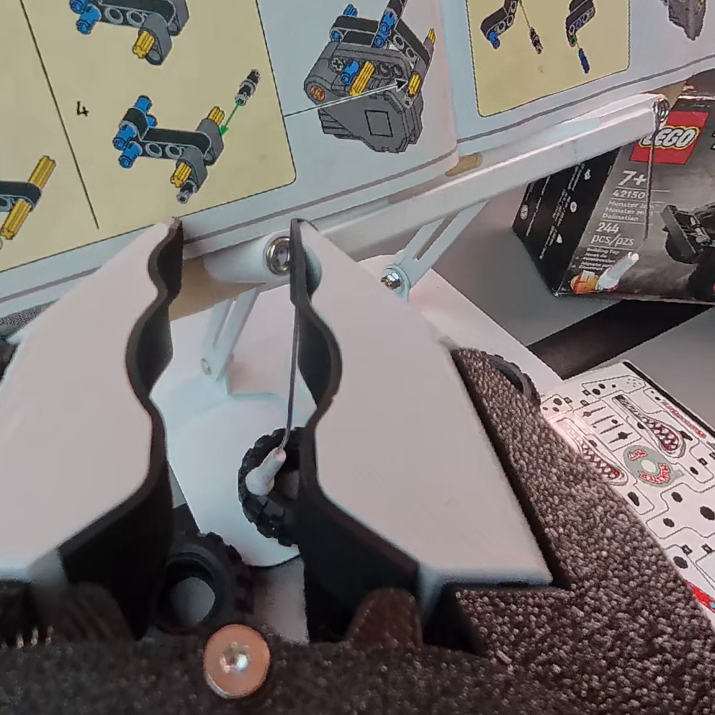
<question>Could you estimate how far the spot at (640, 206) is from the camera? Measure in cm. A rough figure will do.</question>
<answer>38 centimetres or so.</answer>
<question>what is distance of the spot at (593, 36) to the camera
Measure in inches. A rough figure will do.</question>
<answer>I'd say 9 inches.</answer>
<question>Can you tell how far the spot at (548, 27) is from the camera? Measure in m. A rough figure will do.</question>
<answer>0.22 metres.</answer>
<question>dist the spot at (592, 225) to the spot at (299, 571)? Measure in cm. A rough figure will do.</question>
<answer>I'd say 27 centimetres.</answer>
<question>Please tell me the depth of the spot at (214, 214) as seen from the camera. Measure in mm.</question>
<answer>Approximately 146 millimetres.</answer>
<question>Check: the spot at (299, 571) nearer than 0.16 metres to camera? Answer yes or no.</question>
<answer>no</answer>
